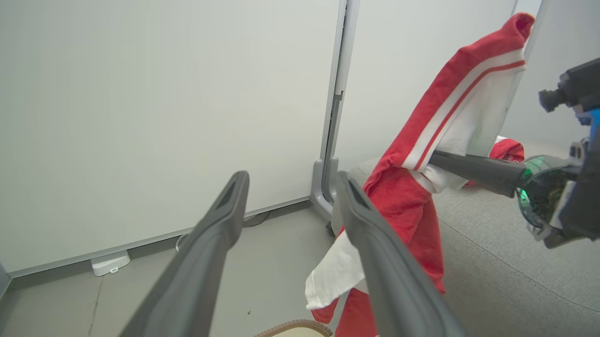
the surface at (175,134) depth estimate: 60.6 cm
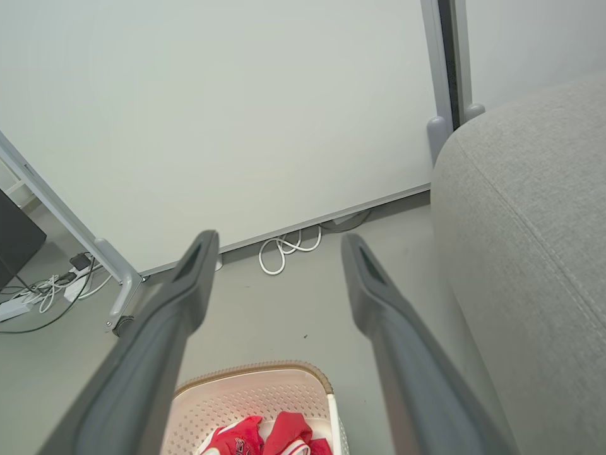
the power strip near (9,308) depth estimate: 121.0 cm
